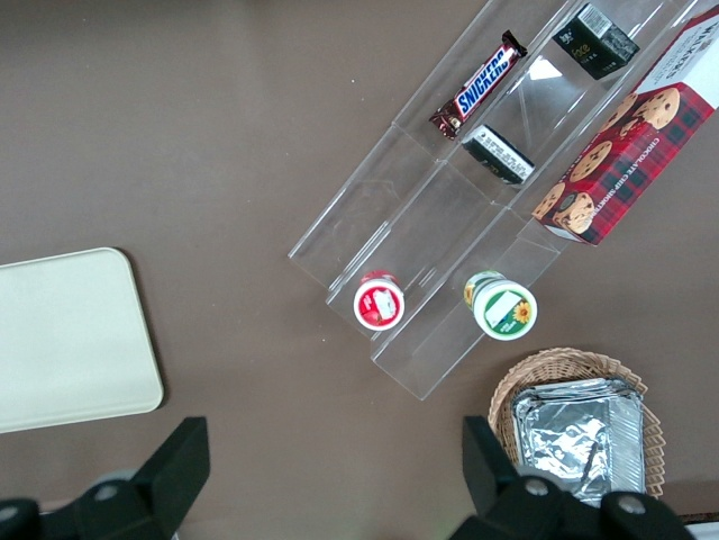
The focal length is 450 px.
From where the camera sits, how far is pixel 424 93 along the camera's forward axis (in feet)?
1.867

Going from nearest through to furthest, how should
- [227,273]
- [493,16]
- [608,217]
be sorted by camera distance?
[608,217]
[493,16]
[227,273]

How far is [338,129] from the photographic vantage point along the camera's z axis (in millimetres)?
585

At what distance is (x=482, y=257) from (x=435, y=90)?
0.221m

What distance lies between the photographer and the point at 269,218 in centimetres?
61.0

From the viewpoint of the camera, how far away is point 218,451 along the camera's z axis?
697mm

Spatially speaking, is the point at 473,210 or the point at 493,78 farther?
the point at 473,210

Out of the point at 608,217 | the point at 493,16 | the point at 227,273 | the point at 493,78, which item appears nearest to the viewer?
the point at 608,217

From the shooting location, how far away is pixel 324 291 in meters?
0.625

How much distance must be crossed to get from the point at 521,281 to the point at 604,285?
0.602 ft

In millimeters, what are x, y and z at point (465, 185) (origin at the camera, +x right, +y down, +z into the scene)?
(132, -109, 592)

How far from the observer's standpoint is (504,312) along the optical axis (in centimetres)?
39.3

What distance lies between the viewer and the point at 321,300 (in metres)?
0.627

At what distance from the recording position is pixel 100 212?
0.619 meters

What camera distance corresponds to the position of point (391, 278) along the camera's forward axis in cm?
45.1

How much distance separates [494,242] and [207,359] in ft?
1.432

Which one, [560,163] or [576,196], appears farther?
[560,163]

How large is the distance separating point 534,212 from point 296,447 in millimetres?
473

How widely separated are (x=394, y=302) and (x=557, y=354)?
29.6 cm

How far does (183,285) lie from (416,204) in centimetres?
34.6

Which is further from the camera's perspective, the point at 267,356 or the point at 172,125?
the point at 267,356

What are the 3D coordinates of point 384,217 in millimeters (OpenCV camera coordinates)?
(25, -66, 603)

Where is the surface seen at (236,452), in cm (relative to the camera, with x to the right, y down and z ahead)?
(-19.6, 28.1, 67.6)
